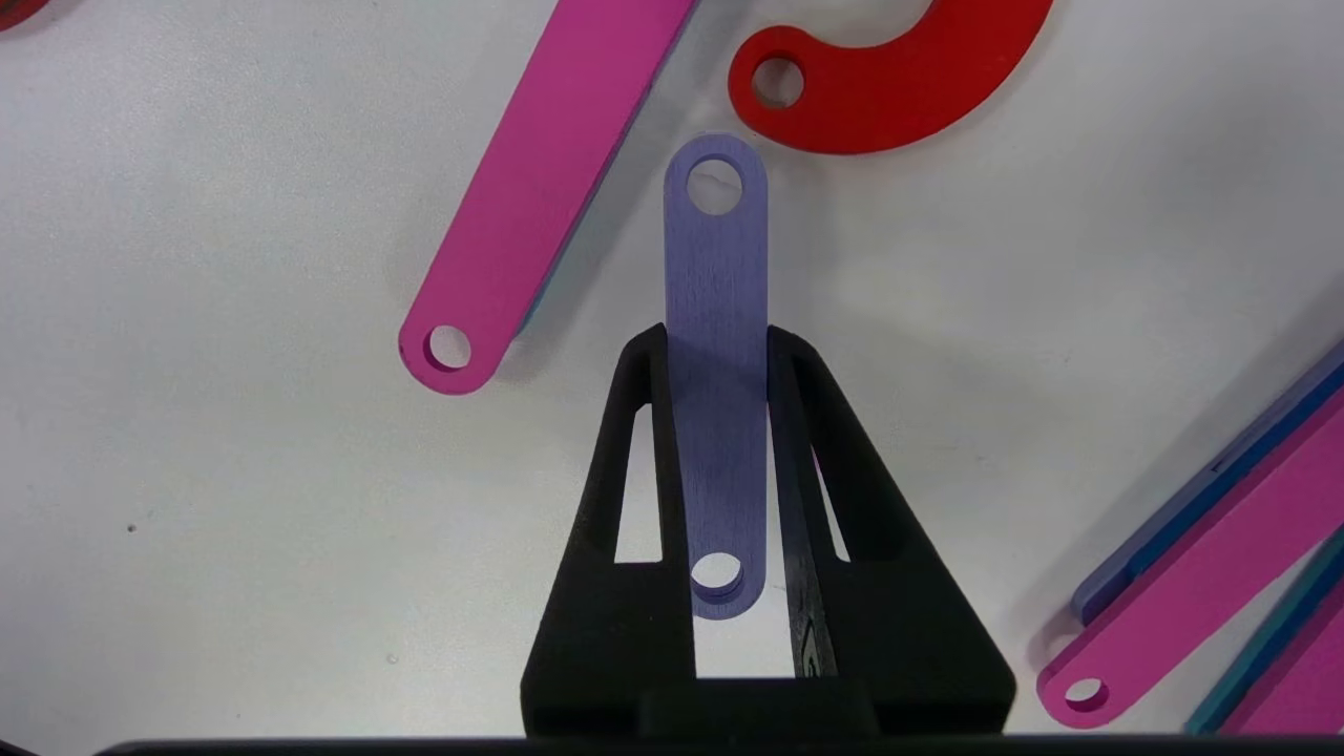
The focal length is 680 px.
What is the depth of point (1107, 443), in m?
0.15
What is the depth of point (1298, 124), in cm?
12.6
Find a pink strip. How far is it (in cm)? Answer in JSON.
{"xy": [536, 190], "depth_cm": 12.5}
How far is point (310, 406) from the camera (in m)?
0.15
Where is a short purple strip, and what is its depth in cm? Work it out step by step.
Position in the image: (715, 368)
Edge pixels: (715, 134), (718, 619)
Size in the image = sqrt((718 - 715)^2 + (619 - 134)^2) = 485 px
Actual size: about 8.8 cm
Depth = focal length * actual size / size in the image = 680 * 8.8 / 485 = 12.3 cm
